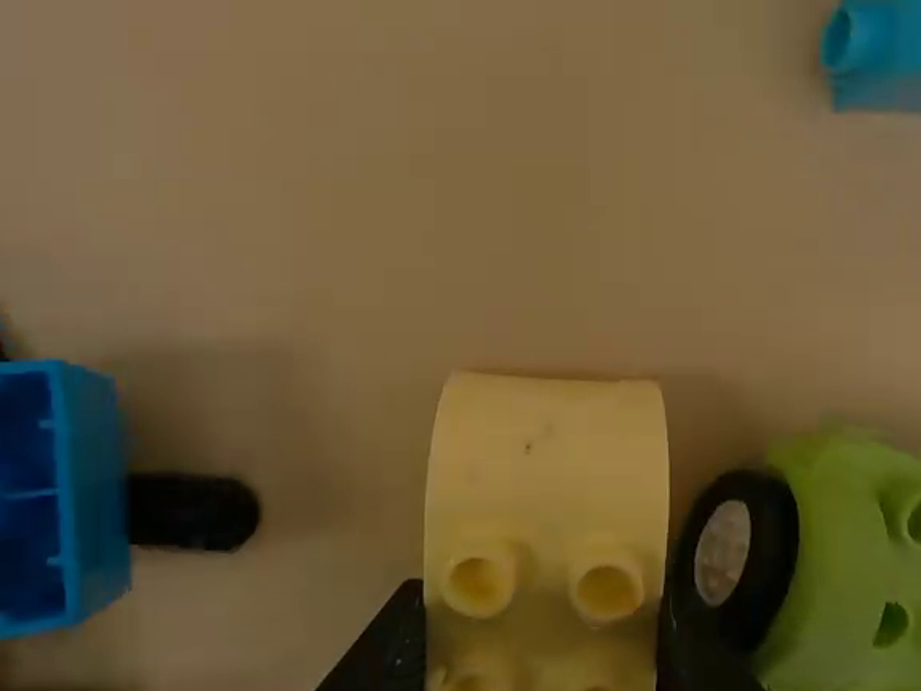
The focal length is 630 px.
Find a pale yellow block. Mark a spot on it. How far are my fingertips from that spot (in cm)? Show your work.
Where the fingertips would meet: at (528, 616), depth ≈ 9.5 cm
Pale yellow block: at (547, 456), depth ≈ 8.3 cm
Ahead = object depth − fingertip depth = 8.3 − 9.5 = -1.2 cm
Right of the fingertips ≈ 0.2 cm
Down from the fingertips ≈ -2.6 cm
Distance = √(ahead² + right² + down²) = √((-1.2)² + 0.2² + (-2.6)²) = 2.9 cm
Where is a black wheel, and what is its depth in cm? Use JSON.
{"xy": [739, 560], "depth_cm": 8.9}
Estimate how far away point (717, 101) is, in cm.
10.2
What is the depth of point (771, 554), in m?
0.087
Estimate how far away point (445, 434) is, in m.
0.085
